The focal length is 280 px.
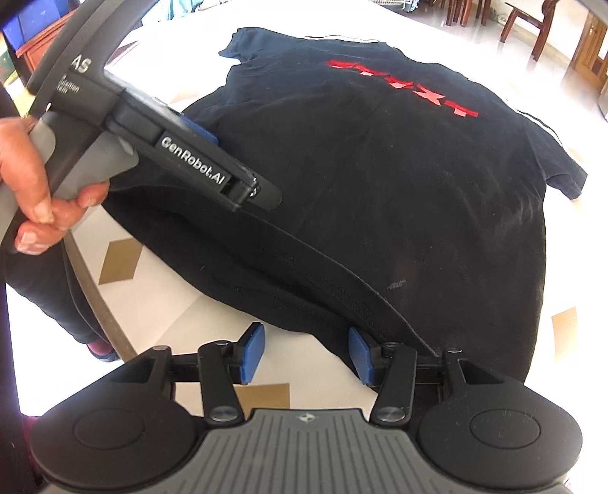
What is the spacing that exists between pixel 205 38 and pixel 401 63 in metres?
0.45

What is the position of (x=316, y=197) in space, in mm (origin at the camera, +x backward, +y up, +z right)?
(-253, 60, 9)

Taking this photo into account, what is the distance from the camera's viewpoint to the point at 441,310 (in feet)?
0.69

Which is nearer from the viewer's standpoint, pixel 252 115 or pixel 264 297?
pixel 264 297

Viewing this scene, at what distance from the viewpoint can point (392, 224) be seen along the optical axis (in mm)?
240

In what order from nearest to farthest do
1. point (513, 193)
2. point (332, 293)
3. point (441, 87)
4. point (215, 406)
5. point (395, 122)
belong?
point (215, 406), point (332, 293), point (513, 193), point (395, 122), point (441, 87)

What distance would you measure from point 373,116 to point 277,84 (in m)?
0.15

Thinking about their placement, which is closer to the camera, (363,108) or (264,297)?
(264,297)

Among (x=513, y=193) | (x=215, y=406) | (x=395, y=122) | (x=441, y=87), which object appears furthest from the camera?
(x=441, y=87)

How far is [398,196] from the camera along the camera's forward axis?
253 mm

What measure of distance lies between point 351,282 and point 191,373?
101mm

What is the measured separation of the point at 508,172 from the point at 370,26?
68.7 centimetres

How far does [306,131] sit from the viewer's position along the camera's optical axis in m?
0.29

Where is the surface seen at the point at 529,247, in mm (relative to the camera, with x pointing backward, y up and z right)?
(-236, 18, 242)

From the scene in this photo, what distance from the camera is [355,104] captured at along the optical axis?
320 mm

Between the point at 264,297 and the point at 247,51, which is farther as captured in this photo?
the point at 247,51

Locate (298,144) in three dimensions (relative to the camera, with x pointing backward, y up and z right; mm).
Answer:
(-281, 127, -8)

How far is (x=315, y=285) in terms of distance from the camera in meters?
0.16

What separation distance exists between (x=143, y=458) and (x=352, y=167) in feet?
0.91

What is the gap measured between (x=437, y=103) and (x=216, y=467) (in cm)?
44.9

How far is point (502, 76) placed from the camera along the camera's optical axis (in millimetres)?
486

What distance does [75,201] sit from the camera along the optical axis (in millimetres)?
136

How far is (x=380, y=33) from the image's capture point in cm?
57.1
